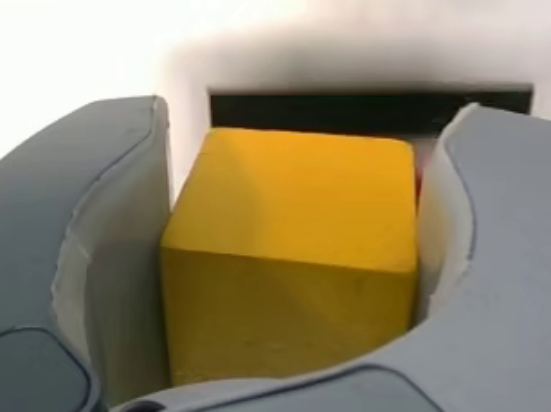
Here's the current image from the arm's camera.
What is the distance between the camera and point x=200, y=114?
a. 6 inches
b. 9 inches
b.

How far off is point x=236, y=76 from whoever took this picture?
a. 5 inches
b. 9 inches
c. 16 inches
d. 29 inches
b.

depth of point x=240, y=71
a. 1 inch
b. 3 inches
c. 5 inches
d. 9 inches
d.

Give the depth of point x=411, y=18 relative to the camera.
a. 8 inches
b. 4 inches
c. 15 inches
a.

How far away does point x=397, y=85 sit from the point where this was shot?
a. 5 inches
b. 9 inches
b.

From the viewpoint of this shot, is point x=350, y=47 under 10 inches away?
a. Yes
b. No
a.

